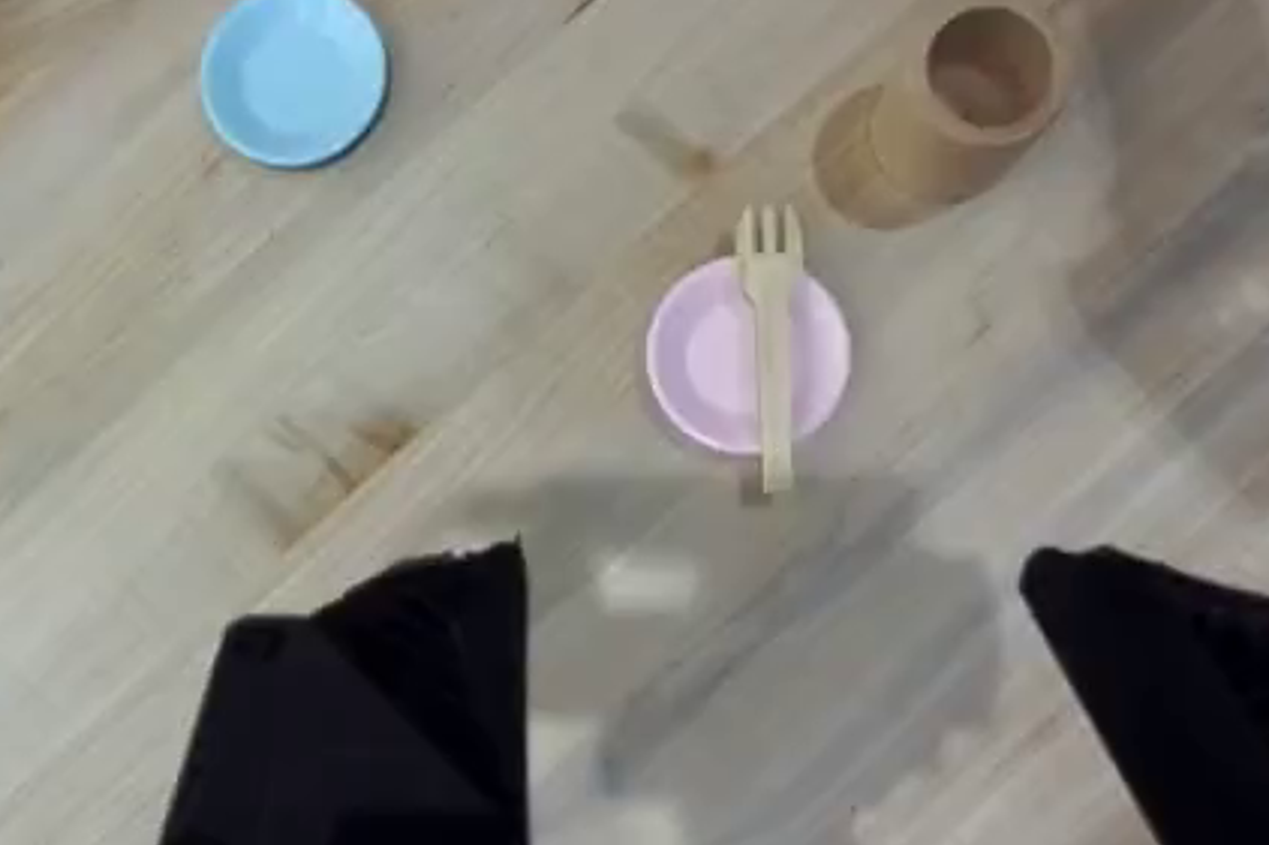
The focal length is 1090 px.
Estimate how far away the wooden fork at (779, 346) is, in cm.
43.9
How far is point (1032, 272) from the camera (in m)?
0.44
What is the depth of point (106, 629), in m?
0.45
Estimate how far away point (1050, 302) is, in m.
0.43
